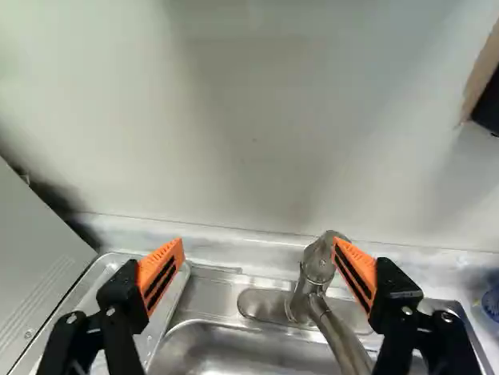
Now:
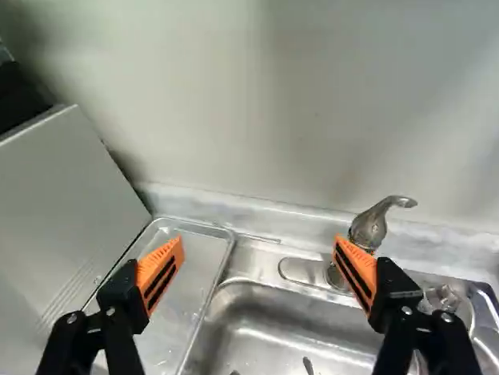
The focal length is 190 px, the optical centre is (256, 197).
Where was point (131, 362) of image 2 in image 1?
on the gripper
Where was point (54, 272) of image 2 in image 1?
out of view
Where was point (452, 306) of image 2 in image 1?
hidden
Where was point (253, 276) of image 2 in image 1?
[209, 315]
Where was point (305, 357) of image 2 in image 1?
out of view
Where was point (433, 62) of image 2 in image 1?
[364, 81]
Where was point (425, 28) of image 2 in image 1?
[349, 45]
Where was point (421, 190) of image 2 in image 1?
[375, 211]
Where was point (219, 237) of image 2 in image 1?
hidden
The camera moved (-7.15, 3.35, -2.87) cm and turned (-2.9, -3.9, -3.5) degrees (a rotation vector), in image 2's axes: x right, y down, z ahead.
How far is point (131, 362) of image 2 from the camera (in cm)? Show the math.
Same point in image 1: it moves with the camera, so can't triangulate
Depth: about 8.0 cm
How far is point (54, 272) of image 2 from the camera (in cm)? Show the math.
Same point in image 1: out of view, so can't triangulate
Depth: about 29.7 cm
